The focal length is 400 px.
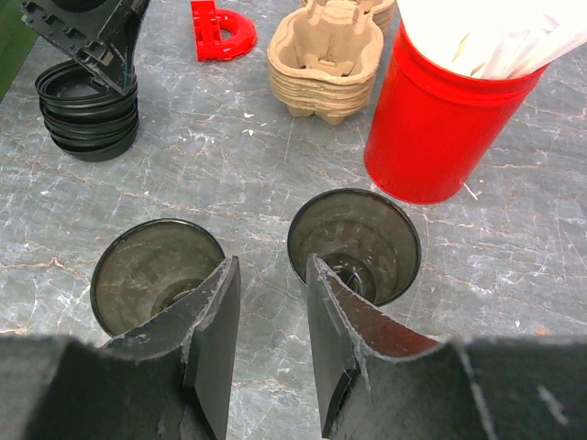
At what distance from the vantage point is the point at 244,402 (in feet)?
0.998

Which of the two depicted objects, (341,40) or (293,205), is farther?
(341,40)

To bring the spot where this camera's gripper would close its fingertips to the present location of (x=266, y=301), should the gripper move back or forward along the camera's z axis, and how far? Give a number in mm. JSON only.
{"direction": "forward", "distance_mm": 194}

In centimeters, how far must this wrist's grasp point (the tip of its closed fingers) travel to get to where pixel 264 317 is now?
19.9

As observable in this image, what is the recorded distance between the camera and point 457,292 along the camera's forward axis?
1.151ft

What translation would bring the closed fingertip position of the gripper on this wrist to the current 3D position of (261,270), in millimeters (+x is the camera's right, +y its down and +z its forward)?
(-21, 29, 207)

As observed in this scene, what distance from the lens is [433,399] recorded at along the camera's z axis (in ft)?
0.136

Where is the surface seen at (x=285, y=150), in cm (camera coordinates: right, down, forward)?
(-0.9, -7.4, 42.3)

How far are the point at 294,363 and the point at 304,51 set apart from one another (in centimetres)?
31.7

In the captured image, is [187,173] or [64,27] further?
[187,173]

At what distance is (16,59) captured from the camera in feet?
1.553

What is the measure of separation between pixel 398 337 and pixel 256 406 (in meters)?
0.262

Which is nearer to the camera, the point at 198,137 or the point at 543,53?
the point at 543,53

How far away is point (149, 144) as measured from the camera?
1.391 ft

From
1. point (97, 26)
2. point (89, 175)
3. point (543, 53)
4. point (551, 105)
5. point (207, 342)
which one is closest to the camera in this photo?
point (207, 342)

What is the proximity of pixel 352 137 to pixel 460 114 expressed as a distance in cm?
15.4

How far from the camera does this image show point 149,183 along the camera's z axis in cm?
39.9

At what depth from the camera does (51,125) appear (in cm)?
36.3

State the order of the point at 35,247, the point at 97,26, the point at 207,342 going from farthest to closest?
the point at 35,247 → the point at 97,26 → the point at 207,342

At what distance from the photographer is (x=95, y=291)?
247mm

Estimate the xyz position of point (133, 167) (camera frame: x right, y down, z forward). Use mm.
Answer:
(-168, -55, 409)

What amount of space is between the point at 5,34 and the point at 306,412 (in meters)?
0.529

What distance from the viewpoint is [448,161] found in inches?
13.28

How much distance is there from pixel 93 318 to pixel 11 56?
0.356m

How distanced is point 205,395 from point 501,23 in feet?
0.892

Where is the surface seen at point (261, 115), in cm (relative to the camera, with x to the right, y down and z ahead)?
(-3.6, -11.7, 44.6)

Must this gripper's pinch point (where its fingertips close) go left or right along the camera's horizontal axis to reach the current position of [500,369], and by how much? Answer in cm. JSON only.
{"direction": "right", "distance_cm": 2.5}
